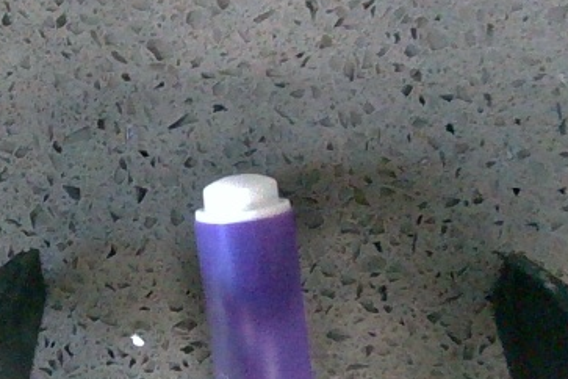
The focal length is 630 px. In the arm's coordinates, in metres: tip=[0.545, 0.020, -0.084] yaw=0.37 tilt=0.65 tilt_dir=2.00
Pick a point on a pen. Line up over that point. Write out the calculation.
Pen: at (257, 351)
Going straight down, the gripper lands at: (260, 278)
Error right in the image ≈ 0.000 m
Error up in the image ≈ -0.009 m
Image right, in the arm's axes = (cos(yaw), sin(yaw)) = (cos(0.37), sin(0.37)) = (0.932, 0.362)
Image up, in the arm's axes = (-sin(yaw), cos(yaw)) = (-0.362, 0.932)
Move = error right · image right + error up · image up = 0.000 · (0.932, 0.362) + (-0.009) · (-0.362, 0.932) = (0.003, -0.008) m
Target = tip + move = (0.545, 0.020) + (0.003, -0.008) = (0.548, 0.012) m
Distance to move = √(0.003² + (-0.008)²) = 0.009 m
Lined up already (within 0.02 m)? 0.009 < 0.02, so yes
